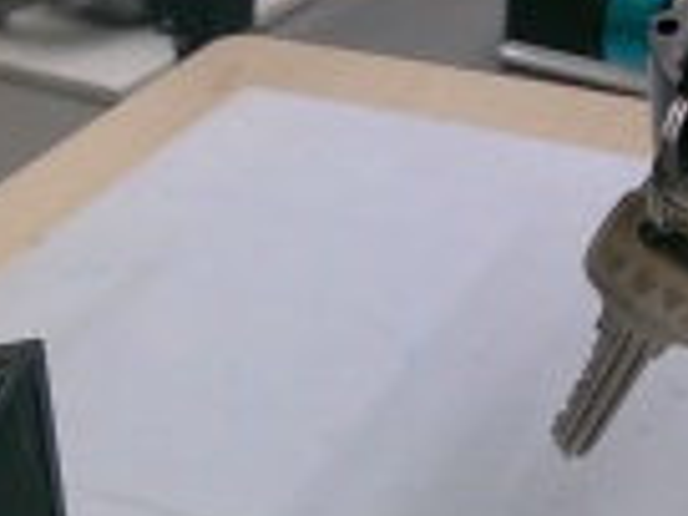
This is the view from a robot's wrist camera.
* **point (488, 194) distance from viewpoint:** 22.1 inches.
* **lens-to-point (22, 7) distance:** 94.9 inches.
* **farther item, point (123, 129) vs point (447, 478):** Point (123, 129).
